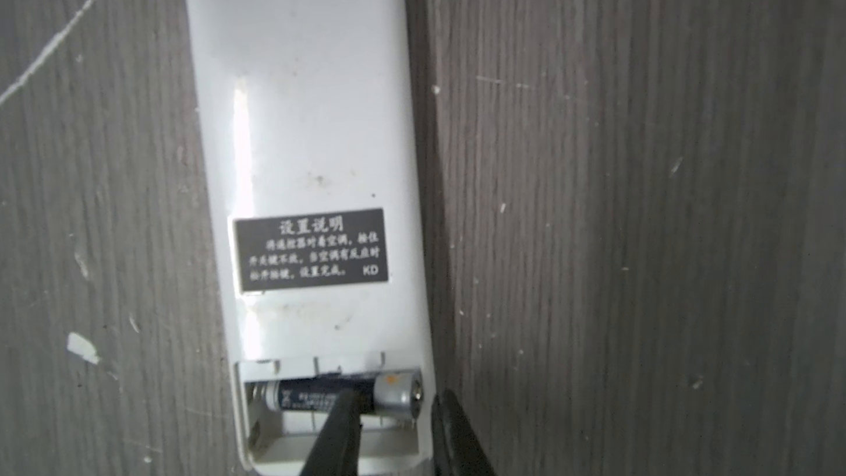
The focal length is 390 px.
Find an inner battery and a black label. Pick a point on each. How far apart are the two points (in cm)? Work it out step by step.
Inner battery: pixel (390, 391), depth ≈ 9.7 cm
Black label: pixel (317, 248), depth ≈ 9.6 cm
Difference in the image plane ≈ 3.8 cm
Depth difference = 9.7 - 9.6 = 0.1 cm
Total distance = √(difference in the image plane² + depth difference²) = √(3.8² + 0.1²) = 3.8 cm
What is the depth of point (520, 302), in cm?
11.5
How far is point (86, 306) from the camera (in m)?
0.119
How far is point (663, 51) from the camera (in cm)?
10.7
